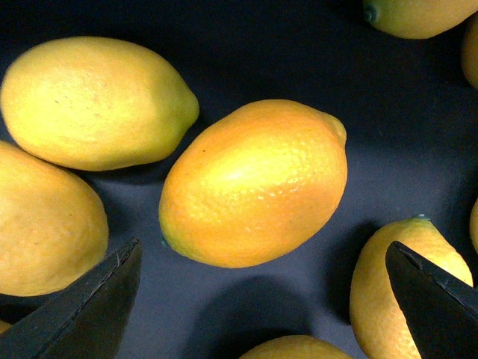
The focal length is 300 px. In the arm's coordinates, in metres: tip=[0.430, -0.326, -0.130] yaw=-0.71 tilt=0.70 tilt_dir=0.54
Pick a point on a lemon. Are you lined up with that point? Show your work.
Lemon: at (255, 184)
Where the gripper would land if lowered straight down: (251, 246)
Error right in the picture ≈ -0.002 m
Error up in the picture ≈ 0.022 m
Picture right, in the arm's axes = (cos(yaw), sin(yaw)) = (cos(-0.71), sin(-0.71)) = (0.758, -0.652)
Picture up, in the arm's axes = (-sin(yaw), cos(yaw)) = (0.652, 0.758)
Move = error right · picture right + error up · picture up = -0.002 · (0.758, -0.652) + 0.022 · (0.652, 0.758) = (0.013, 0.018) m
New position = tip + move = (0.430, -0.326) + (0.013, 0.018) = (0.443, -0.308) m
Length of the move = √(0.013² + 0.018²) = 0.022 m
Lined up (within 0.02 m)? 0.022 ≥ 0.02, so no
